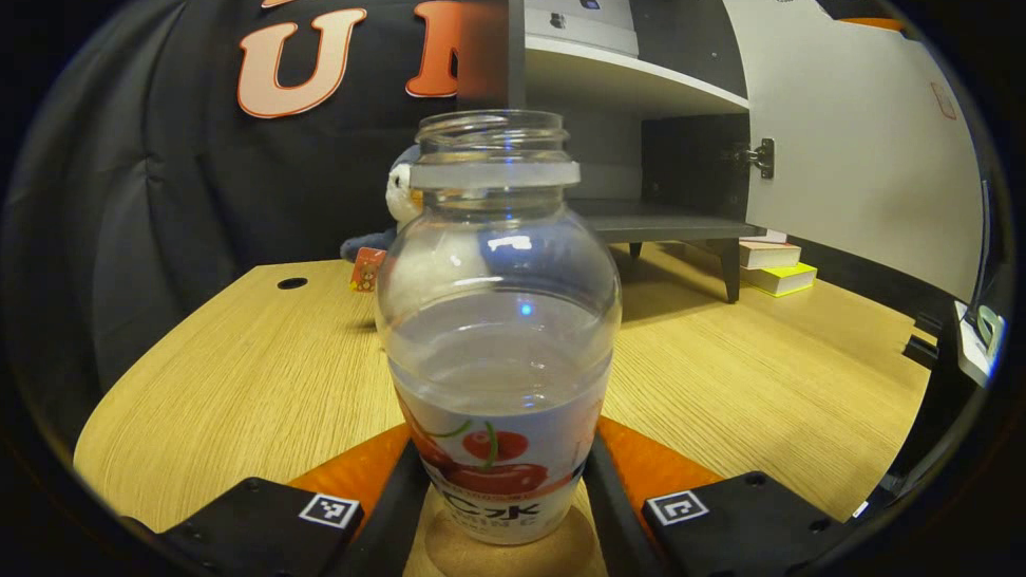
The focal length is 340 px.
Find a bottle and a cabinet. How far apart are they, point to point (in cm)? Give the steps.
Bottle: at (499, 328), depth ≈ 7.5 cm
Cabinet: at (672, 111), depth ≈ 41.8 cm
Gap across the image ≈ 39.8 cm
Depth gap = 41.8 − 7.5 = 34.3 cm
Straight-line distance = √(gap across the image² + depth gap²) = √(39.8² + 34.3²) = 52.5 cm
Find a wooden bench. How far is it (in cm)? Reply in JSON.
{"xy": [271, 380], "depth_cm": 25.1}
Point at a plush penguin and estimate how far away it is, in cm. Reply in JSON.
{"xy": [398, 201], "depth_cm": 29.6}
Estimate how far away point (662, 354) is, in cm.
31.0
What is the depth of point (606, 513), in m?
0.07
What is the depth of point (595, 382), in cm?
8.4
